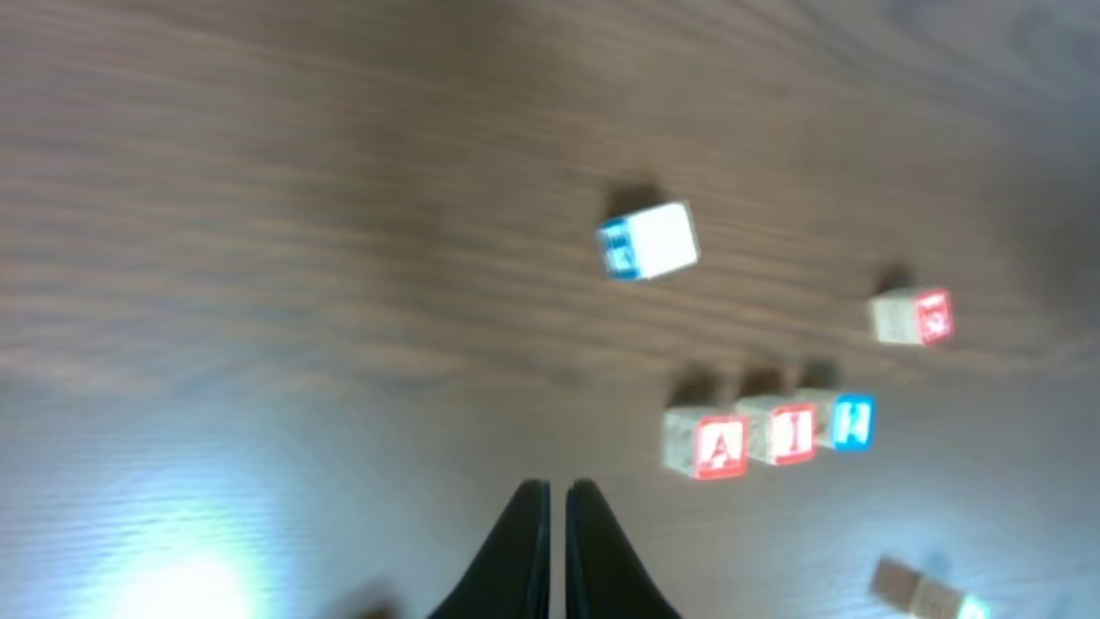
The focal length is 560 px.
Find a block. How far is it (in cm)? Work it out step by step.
Location: (647, 239)
Edges: (605, 255), (693, 232)
Apparent size = sqrt((693 - 605)^2 + (255 - 232)^2) = 91 px
Actual size: about 4.4 cm
Depth = focal length * actual size / apparent size = 560 * 4.4 / 91 = 27.1 cm
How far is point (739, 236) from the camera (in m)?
0.320
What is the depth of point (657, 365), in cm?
29.9
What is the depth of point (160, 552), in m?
0.213
